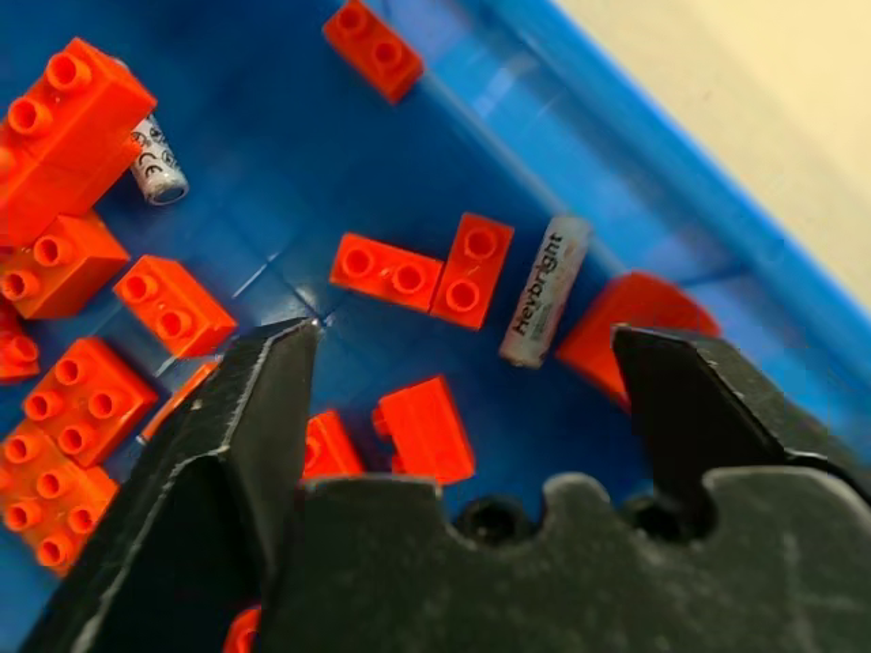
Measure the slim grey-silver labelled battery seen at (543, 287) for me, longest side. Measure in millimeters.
Around 48 millimeters.

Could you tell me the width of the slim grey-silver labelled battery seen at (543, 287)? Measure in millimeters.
Around 13 millimeters.

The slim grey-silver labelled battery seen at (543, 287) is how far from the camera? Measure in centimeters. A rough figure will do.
Around 16 centimeters.

